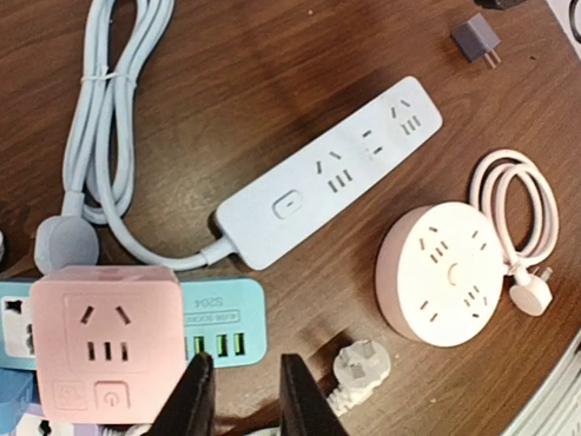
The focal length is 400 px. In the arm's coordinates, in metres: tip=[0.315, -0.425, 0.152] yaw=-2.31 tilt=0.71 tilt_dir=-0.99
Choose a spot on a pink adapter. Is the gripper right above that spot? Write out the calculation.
Pink adapter: pixel (106, 323)
Going straight down, the gripper lands at: (203, 317)
Error right in the image ≈ -0.043 m
Error up in the image ≈ 0.004 m
Image right, in the arm's axes = (cos(yaw), sin(yaw)) = (cos(-2.31), sin(-2.31)) = (-0.674, -0.739)
Image up, in the arm's axes = (-sin(yaw), cos(yaw)) = (0.739, -0.674)
Move = error right × image right + error up × image up = -0.043 × (-0.674, -0.739) + 0.004 × (0.739, -0.674) = (0.032, 0.029) m
Target = tip + move = (0.315, -0.425) + (0.032, 0.029) = (0.347, -0.396) m
Distance to move = √(0.032² + 0.029²) = 0.043 m
Lined up (within 0.02 m)? 0.043 ≥ 0.02, so no
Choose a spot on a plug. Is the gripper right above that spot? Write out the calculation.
Plug: pixel (363, 364)
Going straight down, the gripper lands at: (203, 317)
Error right in the image ≈ 0.093 m
Error up in the image ≈ -0.032 m
Image right, in the arm's axes = (cos(yaw), sin(yaw)) = (cos(-2.31), sin(-2.31)) = (-0.674, -0.739)
Image up, in the arm's axes = (-sin(yaw), cos(yaw)) = (0.739, -0.674)
Move = error right × image right + error up × image up = 0.093 × (-0.674, -0.739) + (-0.032) × (0.739, -0.674) = (-0.086, -0.047) m
Target = tip + move = (0.315, -0.425) + (-0.086, -0.047) = (0.229, -0.472) m
Distance to move = √((-0.086)² + (-0.047)²) = 0.098 m
Lined up (within 0.02 m)? 0.098 ≥ 0.02, so no
